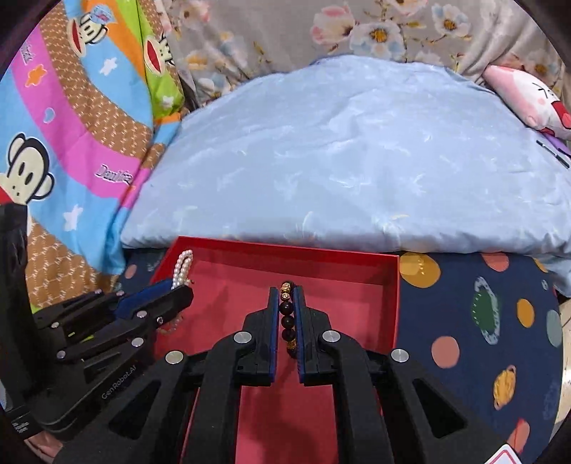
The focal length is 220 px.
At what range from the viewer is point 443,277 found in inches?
7.14

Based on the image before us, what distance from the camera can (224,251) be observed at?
233 millimetres

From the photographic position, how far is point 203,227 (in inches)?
10.28

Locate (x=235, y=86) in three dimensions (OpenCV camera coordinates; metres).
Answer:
(-0.230, -0.688, 0.798)

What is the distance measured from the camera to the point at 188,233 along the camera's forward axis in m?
0.262

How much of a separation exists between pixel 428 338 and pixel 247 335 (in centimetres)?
16.5

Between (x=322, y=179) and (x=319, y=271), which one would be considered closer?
(x=319, y=271)

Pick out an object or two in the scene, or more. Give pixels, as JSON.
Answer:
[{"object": "dark bead bracelet", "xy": [288, 322]}, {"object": "navy planet-print sheet", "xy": [482, 322]}, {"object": "pearls", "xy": [182, 265]}]

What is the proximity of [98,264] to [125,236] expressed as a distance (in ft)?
0.233

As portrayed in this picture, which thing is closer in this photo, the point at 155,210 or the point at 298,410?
the point at 298,410

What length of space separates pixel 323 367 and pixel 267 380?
0.066ft

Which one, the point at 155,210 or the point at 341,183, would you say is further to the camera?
the point at 155,210

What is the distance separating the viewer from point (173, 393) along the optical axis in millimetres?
48

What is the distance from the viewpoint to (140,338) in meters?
0.086

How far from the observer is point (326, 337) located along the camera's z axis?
0.255 feet

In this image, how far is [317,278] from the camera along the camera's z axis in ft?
0.709

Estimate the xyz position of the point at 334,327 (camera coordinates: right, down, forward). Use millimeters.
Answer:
(43, 78, 183)

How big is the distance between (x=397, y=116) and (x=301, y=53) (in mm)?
595
